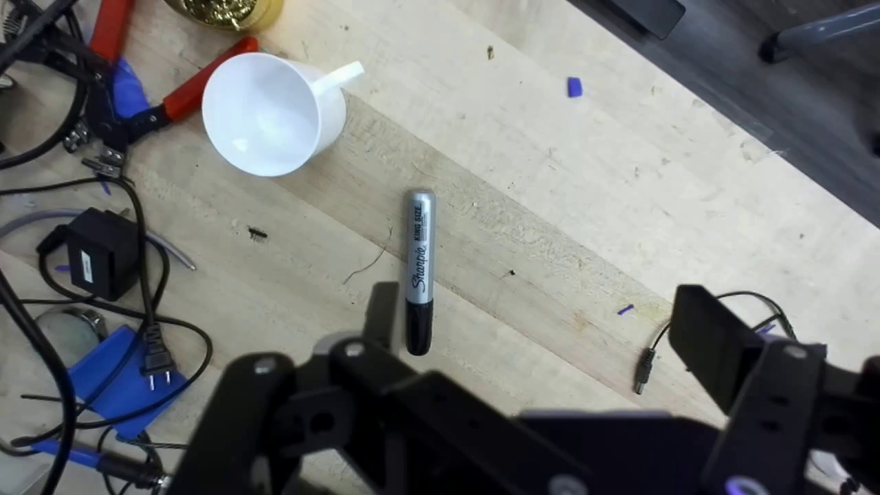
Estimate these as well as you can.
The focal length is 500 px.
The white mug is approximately 95 millimeters in width.
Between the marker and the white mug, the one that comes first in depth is the white mug.
